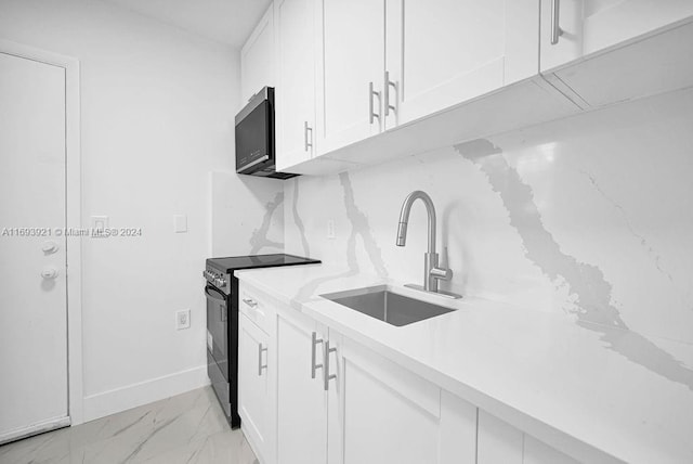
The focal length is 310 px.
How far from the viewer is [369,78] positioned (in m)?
1.12

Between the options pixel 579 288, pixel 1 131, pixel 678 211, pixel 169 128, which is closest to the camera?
pixel 678 211

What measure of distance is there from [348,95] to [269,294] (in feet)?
2.89

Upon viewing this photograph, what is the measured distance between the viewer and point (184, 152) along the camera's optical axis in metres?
2.19

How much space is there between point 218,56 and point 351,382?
8.03 ft

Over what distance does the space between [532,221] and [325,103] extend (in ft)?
3.11

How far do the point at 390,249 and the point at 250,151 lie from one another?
117 centimetres

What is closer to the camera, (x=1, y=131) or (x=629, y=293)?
(x=629, y=293)

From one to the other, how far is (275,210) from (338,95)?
139 cm

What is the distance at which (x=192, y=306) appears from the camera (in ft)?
7.29

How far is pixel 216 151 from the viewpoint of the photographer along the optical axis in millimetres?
2305

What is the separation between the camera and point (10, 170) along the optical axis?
166 cm

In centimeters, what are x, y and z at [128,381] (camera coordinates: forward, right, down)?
(202, -142, 97)

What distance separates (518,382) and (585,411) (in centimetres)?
10

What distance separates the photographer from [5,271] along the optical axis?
166 centimetres

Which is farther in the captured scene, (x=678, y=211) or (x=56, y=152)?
(x=56, y=152)

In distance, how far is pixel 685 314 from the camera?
74 cm

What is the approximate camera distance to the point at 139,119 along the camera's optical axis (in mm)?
2035

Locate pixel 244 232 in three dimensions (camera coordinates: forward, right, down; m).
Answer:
(2.35, -0.78, 0.00)

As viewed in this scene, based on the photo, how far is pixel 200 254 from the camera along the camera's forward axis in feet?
7.38

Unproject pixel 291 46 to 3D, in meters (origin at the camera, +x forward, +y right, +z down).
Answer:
(1.63, -0.29, -0.98)

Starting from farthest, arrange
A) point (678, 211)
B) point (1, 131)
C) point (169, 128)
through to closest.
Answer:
point (169, 128) > point (1, 131) > point (678, 211)

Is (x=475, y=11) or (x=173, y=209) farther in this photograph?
(x=173, y=209)
